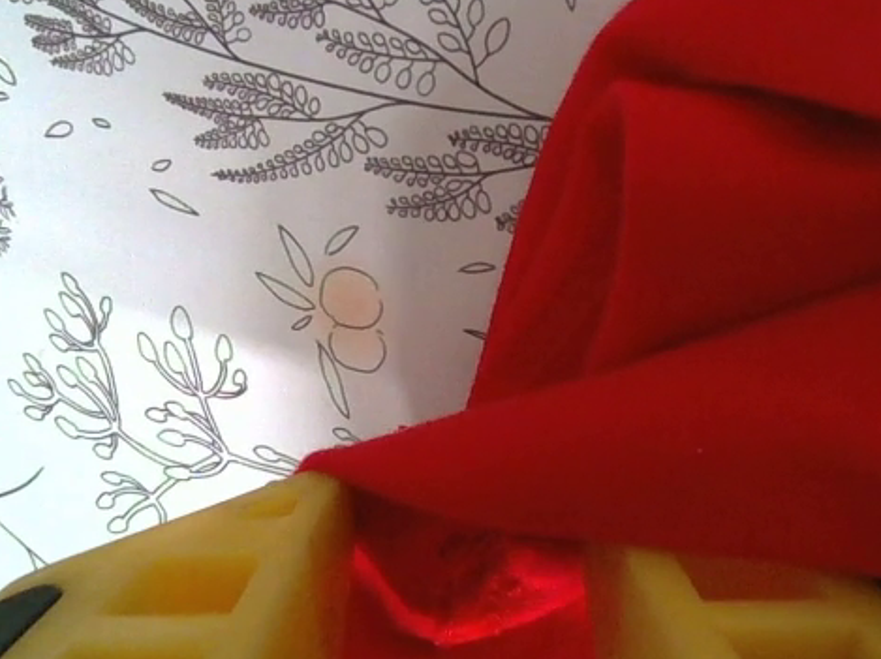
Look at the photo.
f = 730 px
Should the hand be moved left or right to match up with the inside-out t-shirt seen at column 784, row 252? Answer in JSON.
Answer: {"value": "right"}
